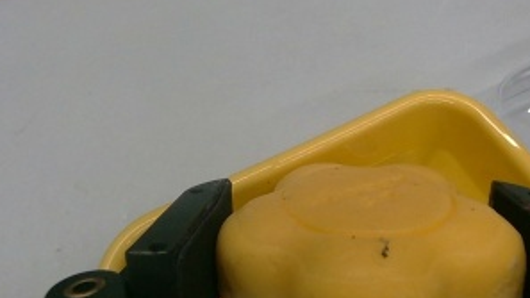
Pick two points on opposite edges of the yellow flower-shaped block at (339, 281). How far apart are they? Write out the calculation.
Physical size ≈ 5.7 cm
Opposite edges: (220, 281), (521, 281)
Apparent size = 521 - 220 = 301 px
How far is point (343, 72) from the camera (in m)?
0.183
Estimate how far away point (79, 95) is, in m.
0.184
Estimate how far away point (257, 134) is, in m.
0.168
